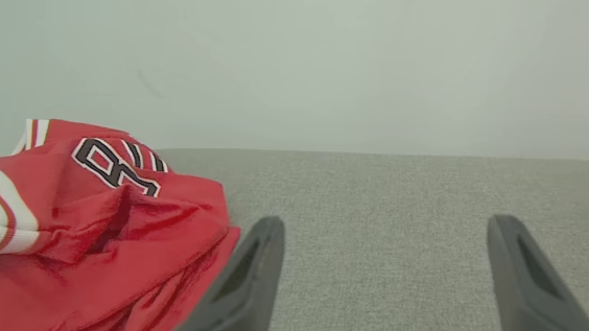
(1) Is the surface at [569, 23] or is the surface at [109, 113] the farther one from the camera?
Solution: the surface at [109, 113]
(2) Out of the surface at [54, 311] and the surface at [332, 84], which one is the farther away?
Solution: the surface at [332, 84]
(3) From the viewpoint of this shot, is the surface at [194, 72] under 30 centimetres away?
Solution: nope
(4) How far from the camera would you say the surface at [197, 157] is, in cm?
Solution: roughly 51.7 centimetres
(5) Can you tell how far the surface at [561, 9] is from the camera, in cm?
Solution: roughly 54.3 centimetres
(6) What is the Euclidean distance between the surface at [561, 9] and the surface at [54, 311], in cm?
Solution: roughly 56.0 centimetres
(7) How far is the surface at [569, 23] away from the surface at [332, 84], in cm?
Solution: roughly 28.4 centimetres
